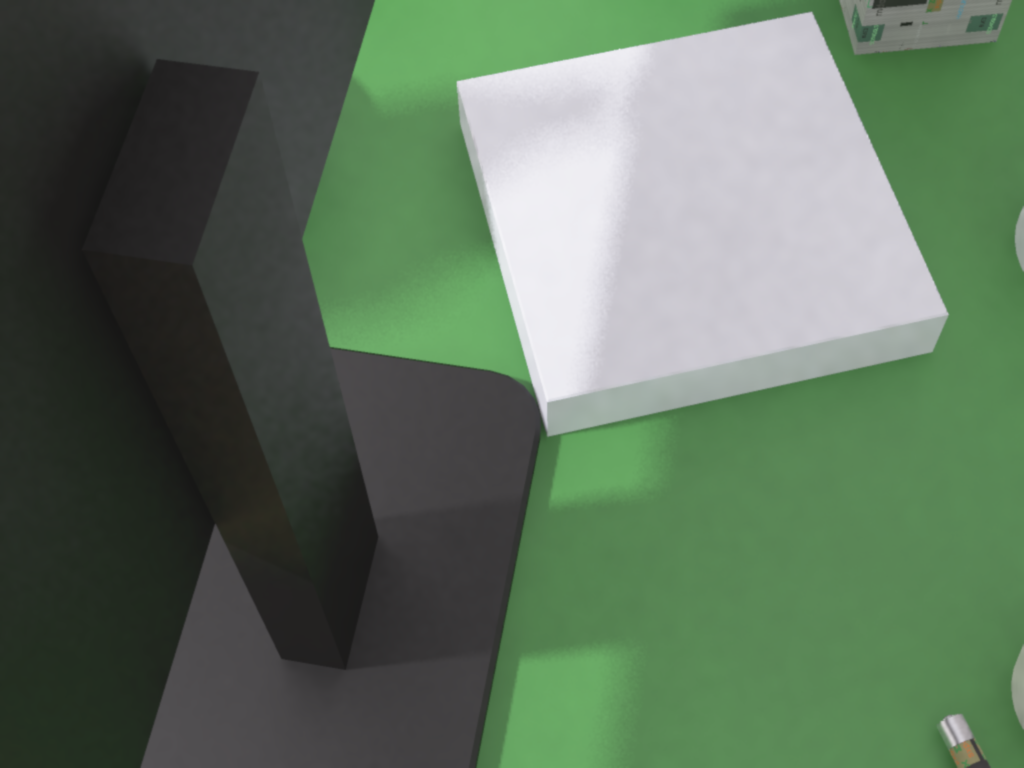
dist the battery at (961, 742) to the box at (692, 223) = 233 mm
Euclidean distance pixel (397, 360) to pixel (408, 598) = 106 mm
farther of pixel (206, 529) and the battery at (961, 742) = the battery at (961, 742)
